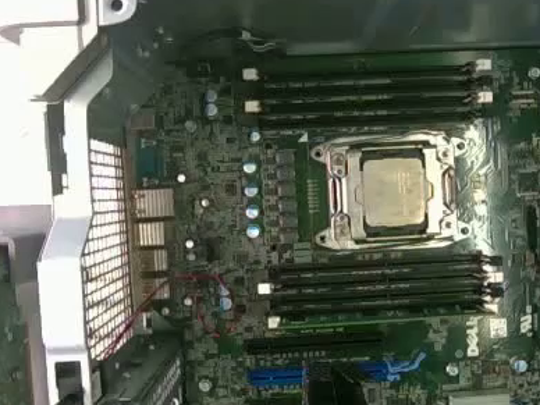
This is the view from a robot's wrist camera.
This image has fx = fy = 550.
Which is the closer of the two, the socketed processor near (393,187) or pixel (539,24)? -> Pixel (539,24) is nearer.
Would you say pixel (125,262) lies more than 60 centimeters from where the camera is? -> No
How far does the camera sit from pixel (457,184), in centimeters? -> The camera is 35.3 centimeters from pixel (457,184).
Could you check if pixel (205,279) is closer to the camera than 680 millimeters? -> Yes
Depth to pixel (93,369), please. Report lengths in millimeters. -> I'd say 227 millimeters.
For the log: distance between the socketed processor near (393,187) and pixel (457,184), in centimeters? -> That's roughly 4.4 centimeters.
